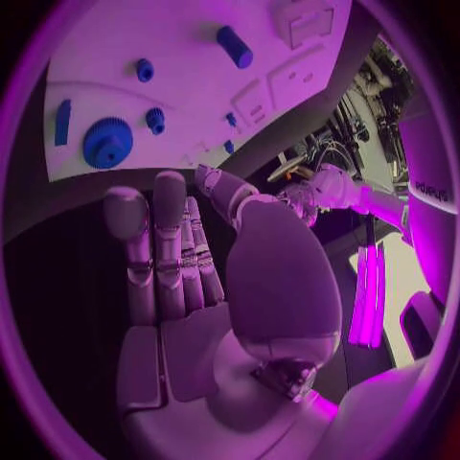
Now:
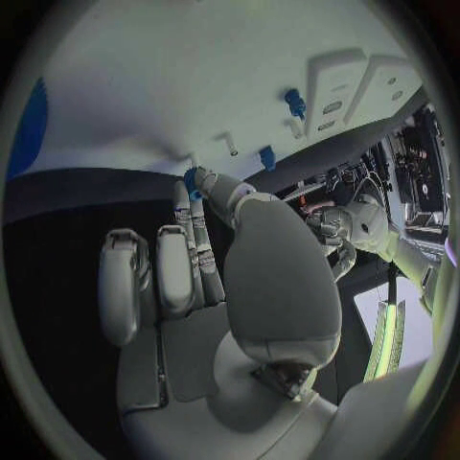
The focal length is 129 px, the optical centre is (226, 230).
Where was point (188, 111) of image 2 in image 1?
[182, 139]
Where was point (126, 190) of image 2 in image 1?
[149, 182]
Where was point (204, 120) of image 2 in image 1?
[189, 140]
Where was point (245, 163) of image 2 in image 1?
[217, 154]
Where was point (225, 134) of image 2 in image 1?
[201, 142]
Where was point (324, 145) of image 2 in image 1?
[272, 127]
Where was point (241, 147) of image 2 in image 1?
[211, 146]
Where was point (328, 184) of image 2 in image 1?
[309, 155]
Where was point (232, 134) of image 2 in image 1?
[204, 141]
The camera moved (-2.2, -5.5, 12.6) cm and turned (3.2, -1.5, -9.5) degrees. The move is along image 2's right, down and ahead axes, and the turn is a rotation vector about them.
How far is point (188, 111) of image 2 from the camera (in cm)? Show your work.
Match in image 1: (182, 139)
Lens distortion: too large to triangulate
Depth by eye ~ 7.4 cm
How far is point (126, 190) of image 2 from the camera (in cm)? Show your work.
Match in image 1: (149, 182)
Lens distortion: too large to triangulate
Depth by eye ~ 13.3 cm
